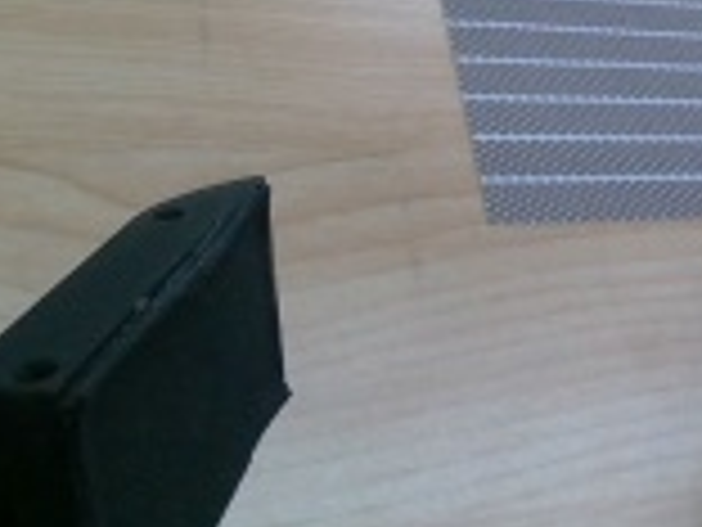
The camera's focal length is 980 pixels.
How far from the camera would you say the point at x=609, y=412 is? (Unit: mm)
~208 mm.
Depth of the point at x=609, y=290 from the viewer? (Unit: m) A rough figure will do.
~0.22 m.
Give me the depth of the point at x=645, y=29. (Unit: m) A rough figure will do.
~0.27 m.
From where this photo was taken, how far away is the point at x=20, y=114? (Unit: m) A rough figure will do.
~0.23 m.
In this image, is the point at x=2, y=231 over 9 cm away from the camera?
Yes.
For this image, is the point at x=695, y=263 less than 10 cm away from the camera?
No.
